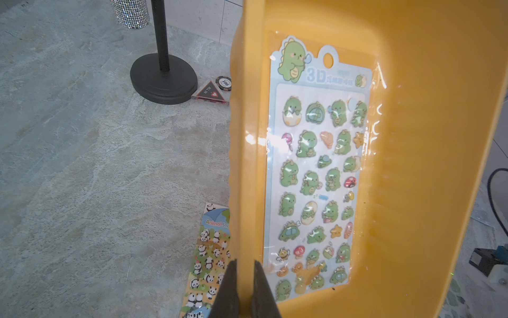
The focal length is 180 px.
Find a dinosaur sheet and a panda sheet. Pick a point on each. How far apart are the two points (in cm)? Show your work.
Dinosaur sheet: at (316, 170), depth ≈ 15.3 cm
Panda sheet: at (209, 261), depth ≈ 20.9 cm
Gap across the image ≈ 14.6 cm
Depth gap = 20.9 - 15.3 = 5.6 cm
Straight-line distance = √(gap across the image² + depth gap²) = √(14.6² + 5.6²) = 15.6 cm
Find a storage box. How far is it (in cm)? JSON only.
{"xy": [412, 138], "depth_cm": 15.1}
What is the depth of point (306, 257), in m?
0.17
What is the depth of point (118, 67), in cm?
30.9
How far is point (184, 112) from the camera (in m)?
0.30
